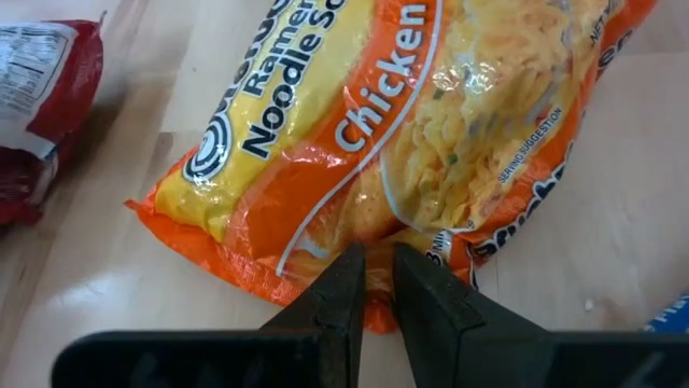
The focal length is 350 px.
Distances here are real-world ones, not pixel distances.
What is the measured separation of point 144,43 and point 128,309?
135 mm

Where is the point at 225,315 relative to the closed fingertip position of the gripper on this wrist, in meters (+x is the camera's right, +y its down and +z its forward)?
(-0.051, 0.020, 0.006)

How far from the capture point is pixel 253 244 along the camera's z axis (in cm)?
9.6

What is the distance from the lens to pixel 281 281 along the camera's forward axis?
99 millimetres

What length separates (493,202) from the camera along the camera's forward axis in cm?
9.1

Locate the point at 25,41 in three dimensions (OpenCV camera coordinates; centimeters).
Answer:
(-12.8, -6.2, 13.7)

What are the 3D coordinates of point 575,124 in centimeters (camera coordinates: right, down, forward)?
(6.1, -1.9, 9.2)

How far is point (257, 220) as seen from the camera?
94 mm

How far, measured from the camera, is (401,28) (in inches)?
3.46

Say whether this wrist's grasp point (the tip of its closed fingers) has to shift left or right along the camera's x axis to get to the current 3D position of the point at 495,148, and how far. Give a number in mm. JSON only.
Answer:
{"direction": "right", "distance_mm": 28}

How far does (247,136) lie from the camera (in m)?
0.10

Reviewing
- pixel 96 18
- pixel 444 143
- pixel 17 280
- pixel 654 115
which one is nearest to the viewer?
pixel 444 143

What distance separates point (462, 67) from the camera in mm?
85

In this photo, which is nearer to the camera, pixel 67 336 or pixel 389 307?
pixel 389 307

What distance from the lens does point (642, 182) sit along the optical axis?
105 millimetres

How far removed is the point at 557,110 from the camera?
89mm

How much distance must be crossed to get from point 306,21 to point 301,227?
5.8cm

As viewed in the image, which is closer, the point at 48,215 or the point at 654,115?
the point at 654,115

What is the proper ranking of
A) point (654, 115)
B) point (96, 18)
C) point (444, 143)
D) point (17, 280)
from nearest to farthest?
point (444, 143) < point (654, 115) < point (17, 280) < point (96, 18)

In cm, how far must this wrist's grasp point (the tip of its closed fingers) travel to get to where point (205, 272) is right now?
6.3

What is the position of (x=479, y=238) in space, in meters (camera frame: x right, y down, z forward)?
(0.035, 0.011, 0.092)

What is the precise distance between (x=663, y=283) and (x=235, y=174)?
12.1 cm

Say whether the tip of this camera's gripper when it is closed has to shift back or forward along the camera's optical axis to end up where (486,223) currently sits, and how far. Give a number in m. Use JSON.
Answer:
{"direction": "back", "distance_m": 0.018}

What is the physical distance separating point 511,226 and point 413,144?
36mm

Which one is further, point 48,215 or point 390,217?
point 48,215

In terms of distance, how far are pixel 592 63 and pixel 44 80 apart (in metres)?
0.19

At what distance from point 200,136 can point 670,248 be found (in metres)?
0.17
